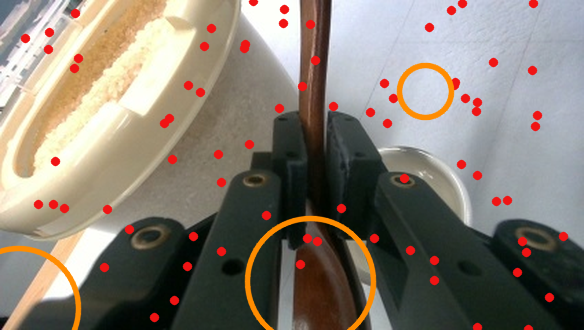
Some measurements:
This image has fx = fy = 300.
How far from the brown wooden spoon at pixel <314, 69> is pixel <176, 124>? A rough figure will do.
0.06 m

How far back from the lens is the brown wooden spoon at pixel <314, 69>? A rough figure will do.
0.10 m

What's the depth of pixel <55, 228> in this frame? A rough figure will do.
0.13 m

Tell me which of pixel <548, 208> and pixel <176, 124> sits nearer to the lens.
Pixel <176, 124>

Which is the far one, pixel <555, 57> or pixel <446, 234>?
Pixel <555, 57>

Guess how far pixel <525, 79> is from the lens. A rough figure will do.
0.19 m

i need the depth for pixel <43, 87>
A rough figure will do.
0.20 m

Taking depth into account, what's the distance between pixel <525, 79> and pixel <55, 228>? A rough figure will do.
0.27 m

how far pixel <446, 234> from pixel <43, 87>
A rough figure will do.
0.25 m

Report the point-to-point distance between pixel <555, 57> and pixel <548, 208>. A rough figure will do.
0.10 m

